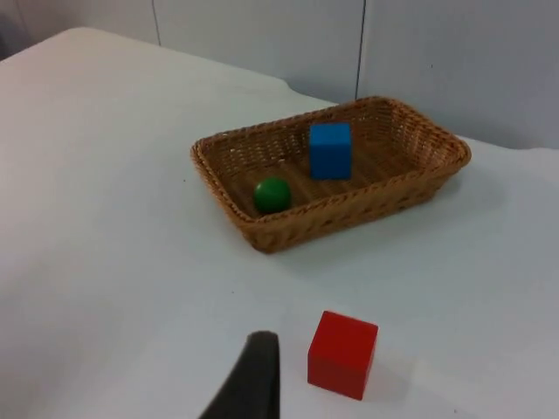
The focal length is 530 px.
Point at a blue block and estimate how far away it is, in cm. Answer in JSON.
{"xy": [330, 139], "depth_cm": 64.2}
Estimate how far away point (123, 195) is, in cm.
67.7
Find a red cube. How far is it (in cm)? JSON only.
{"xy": [342, 346], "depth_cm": 43.7}
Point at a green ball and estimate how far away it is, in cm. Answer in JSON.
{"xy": [272, 192], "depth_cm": 59.4}
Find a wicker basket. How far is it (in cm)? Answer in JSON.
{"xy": [406, 156], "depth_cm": 70.0}
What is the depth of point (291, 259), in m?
0.584
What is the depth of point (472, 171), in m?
0.699
